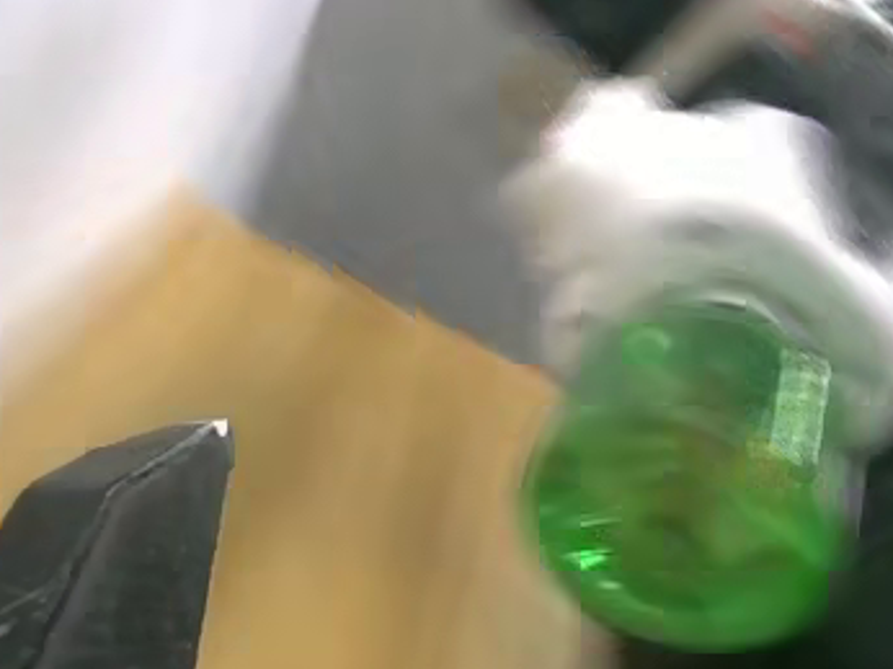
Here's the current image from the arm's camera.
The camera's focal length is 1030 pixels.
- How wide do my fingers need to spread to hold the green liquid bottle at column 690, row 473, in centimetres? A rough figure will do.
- around 4 centimetres
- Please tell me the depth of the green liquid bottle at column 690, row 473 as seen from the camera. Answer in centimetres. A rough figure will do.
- around 14 centimetres
